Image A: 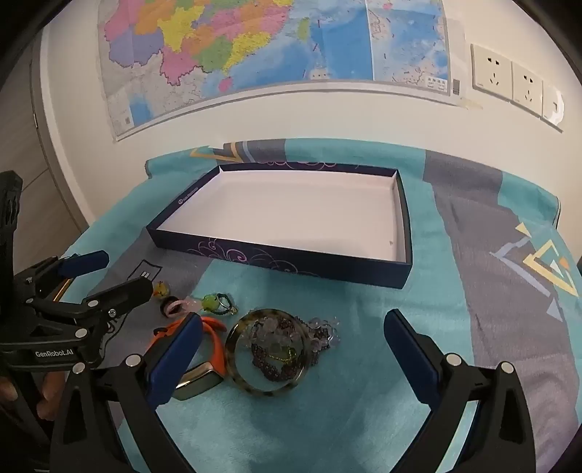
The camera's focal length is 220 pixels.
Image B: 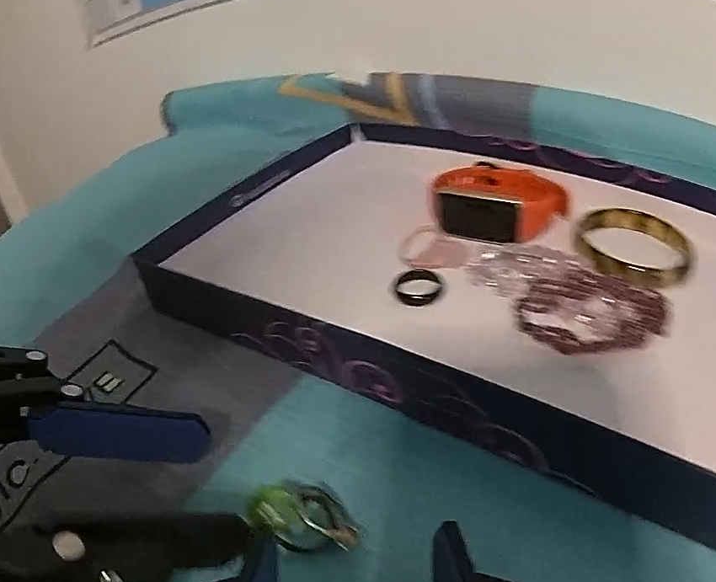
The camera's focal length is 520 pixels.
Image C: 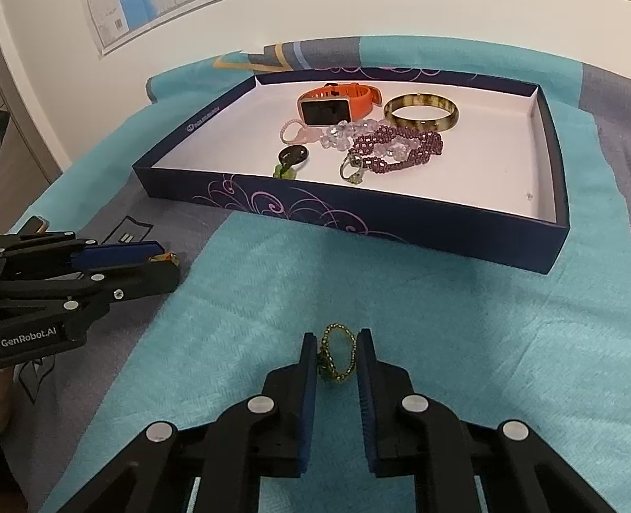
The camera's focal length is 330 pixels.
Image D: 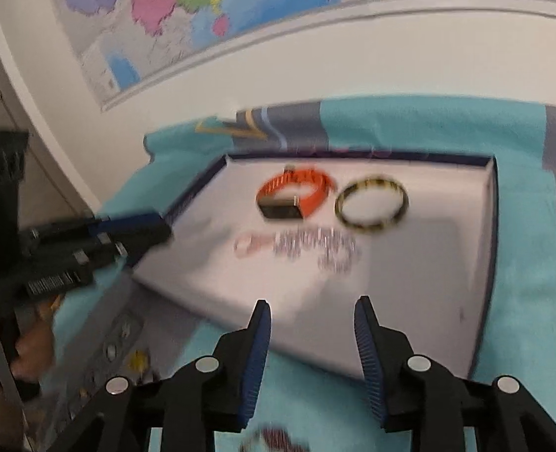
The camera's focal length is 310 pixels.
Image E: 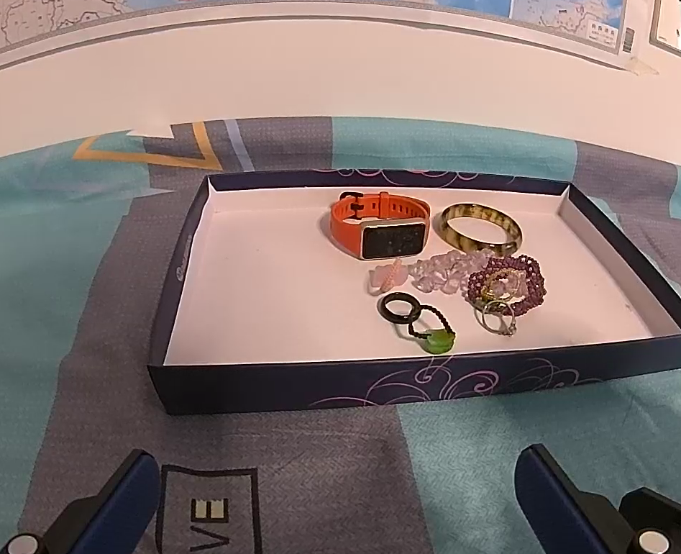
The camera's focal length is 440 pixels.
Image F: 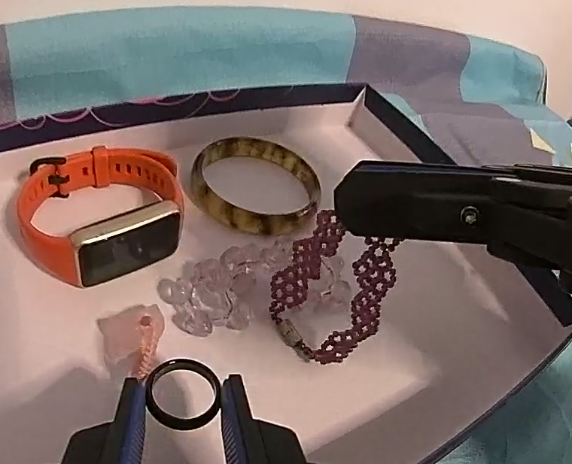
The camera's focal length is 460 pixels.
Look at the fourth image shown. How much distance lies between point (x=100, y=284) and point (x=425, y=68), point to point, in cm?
roughly 44.3 centimetres
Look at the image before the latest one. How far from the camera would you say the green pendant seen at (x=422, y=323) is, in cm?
roughly 23.3 centimetres
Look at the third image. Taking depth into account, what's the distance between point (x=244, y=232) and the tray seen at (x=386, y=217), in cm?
roughly 8.7 centimetres
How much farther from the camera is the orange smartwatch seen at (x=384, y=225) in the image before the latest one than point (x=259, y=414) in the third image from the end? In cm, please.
10.7 centimetres
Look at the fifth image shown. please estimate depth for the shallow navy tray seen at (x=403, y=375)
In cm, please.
roughly 17.7 centimetres
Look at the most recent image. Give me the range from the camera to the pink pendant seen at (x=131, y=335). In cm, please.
roughly 14.7 centimetres
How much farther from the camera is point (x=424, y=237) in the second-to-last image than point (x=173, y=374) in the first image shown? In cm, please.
21.0 centimetres
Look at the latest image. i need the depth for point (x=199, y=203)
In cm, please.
roughly 20.0 centimetres
